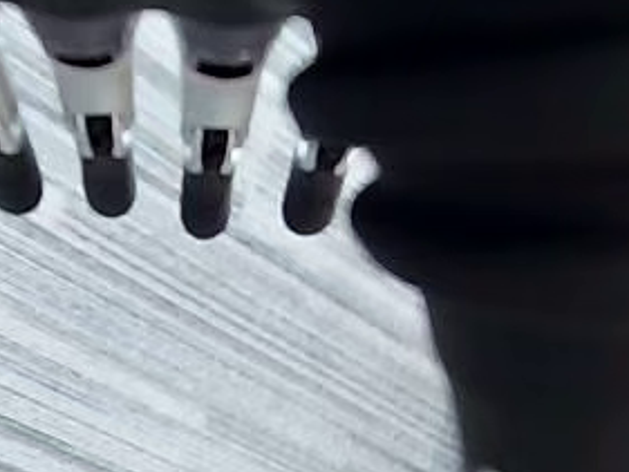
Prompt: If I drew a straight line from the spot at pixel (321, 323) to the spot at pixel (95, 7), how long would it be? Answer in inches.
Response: 24.4in.

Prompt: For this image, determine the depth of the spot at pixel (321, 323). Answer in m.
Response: 0.689m.

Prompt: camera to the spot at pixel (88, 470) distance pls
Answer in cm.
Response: 51.8cm.

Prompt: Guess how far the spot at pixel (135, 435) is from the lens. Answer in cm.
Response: 54.9cm.

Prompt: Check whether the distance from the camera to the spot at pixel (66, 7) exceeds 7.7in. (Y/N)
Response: N.

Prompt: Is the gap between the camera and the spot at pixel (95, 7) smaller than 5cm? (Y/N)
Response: N.

